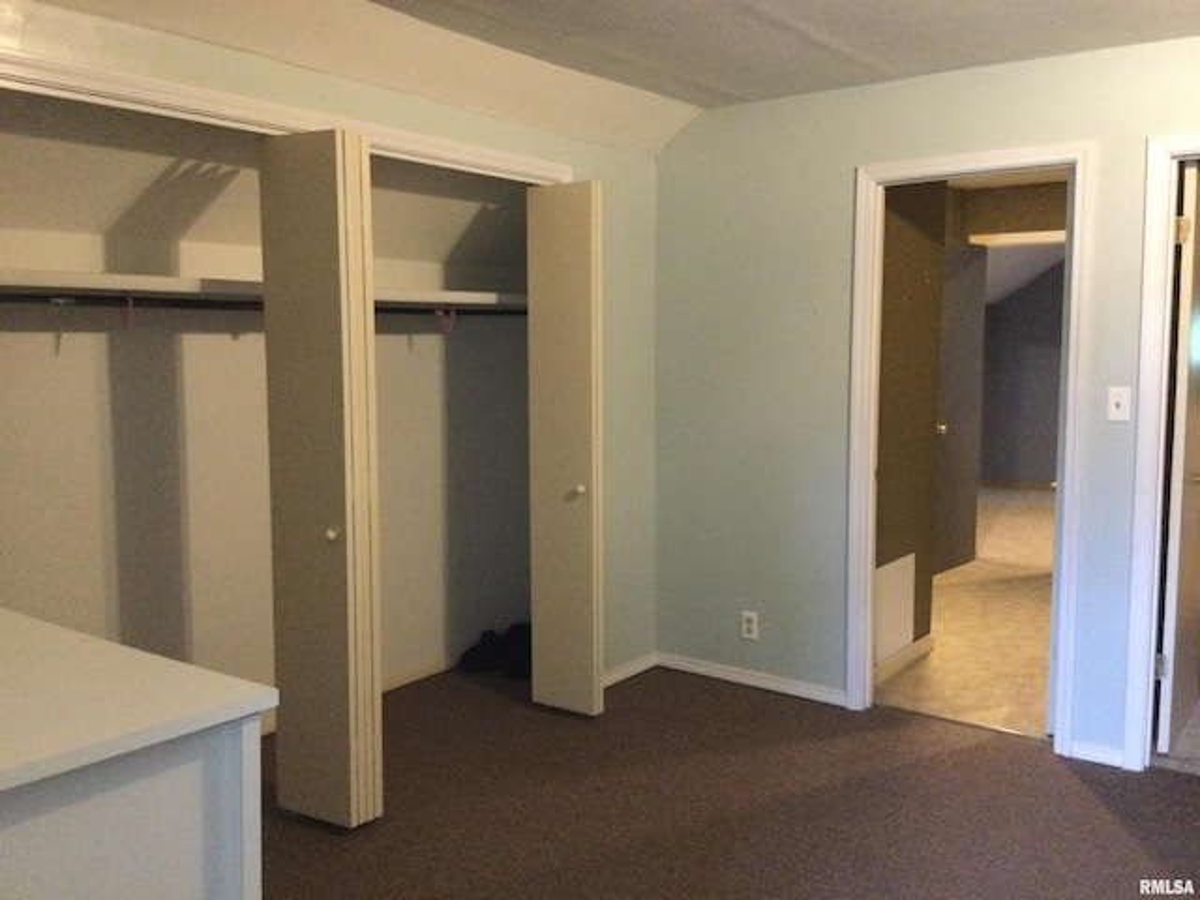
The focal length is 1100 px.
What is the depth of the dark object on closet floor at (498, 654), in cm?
452.3
